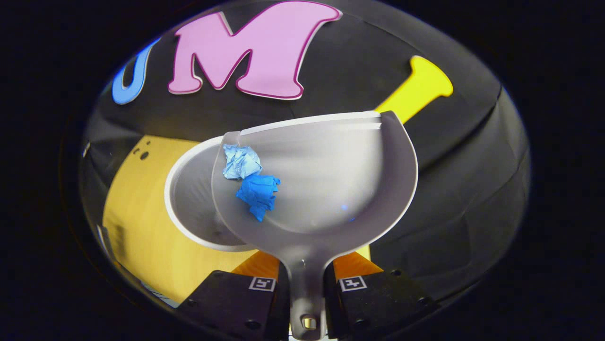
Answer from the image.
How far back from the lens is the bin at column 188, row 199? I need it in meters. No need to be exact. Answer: about 0.20 m
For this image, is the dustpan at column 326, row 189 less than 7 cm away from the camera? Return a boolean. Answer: false
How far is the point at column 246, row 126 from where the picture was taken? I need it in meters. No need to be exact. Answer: about 0.37 m
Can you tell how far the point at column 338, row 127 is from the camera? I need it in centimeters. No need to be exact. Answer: about 16 cm
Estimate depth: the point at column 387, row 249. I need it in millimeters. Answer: about 722 mm
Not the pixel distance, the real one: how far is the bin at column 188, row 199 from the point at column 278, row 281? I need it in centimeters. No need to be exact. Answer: about 23 cm
